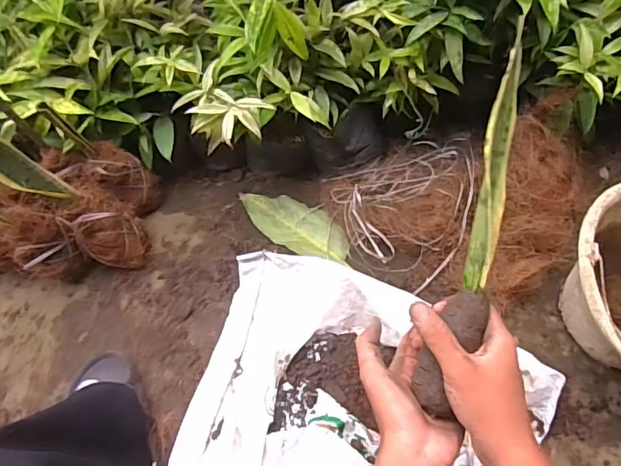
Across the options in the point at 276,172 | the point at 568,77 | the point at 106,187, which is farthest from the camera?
the point at 276,172

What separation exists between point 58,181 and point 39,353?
10.11 inches

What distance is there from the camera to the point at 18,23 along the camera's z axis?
75.9 cm

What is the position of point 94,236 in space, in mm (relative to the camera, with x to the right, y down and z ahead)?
(-304, 2, 740)

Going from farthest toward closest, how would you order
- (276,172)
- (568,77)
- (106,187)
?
1. (276,172)
2. (106,187)
3. (568,77)

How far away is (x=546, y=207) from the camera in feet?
2.294

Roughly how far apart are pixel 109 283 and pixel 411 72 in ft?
1.871

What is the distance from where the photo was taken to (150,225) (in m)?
0.854

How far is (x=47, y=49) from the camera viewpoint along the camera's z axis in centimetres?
74.4

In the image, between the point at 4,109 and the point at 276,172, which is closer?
the point at 4,109

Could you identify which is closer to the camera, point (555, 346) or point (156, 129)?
point (555, 346)

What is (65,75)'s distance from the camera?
0.752m

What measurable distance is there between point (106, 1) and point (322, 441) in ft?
2.164

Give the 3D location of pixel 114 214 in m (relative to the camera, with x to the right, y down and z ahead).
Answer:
(-0.280, -0.029, 0.749)

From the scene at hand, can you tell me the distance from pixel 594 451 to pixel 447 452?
0.368m

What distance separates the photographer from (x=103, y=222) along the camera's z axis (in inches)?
29.16

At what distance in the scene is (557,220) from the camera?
2.269 ft

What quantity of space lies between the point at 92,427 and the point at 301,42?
21.25 inches

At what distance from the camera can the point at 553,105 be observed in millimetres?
708

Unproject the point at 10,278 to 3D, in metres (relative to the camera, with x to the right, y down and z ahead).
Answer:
(-0.463, 0.068, 0.827)

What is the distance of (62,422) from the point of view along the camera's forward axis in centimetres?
34.1

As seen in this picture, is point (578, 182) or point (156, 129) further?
point (156, 129)

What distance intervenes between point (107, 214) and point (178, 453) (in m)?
0.335
